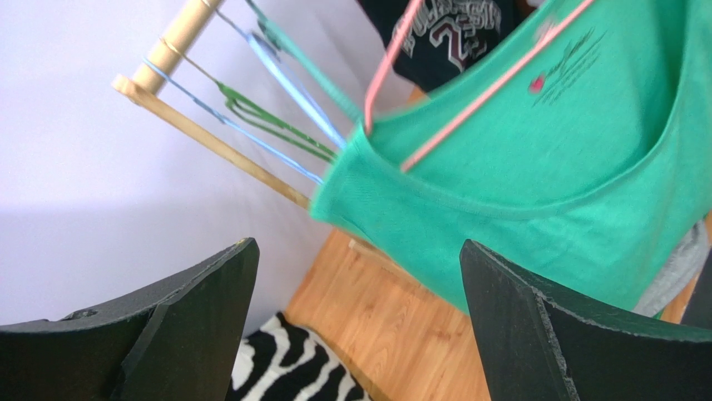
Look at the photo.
(1) Would the grey garment at pixel [688, 257] appear on the right or left if this photo were shown unmirrored?
Solution: right
(2) Should the operator aim the camera further left or right to frame the grey garment at pixel [688, 257] in the middle?
Solution: right
